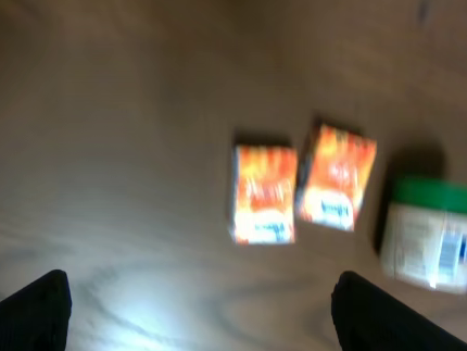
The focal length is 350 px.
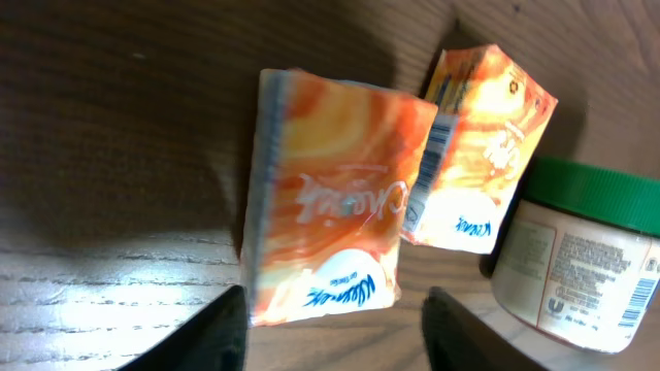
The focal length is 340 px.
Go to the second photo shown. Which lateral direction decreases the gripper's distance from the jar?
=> Right
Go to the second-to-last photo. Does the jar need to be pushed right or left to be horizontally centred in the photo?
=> Left
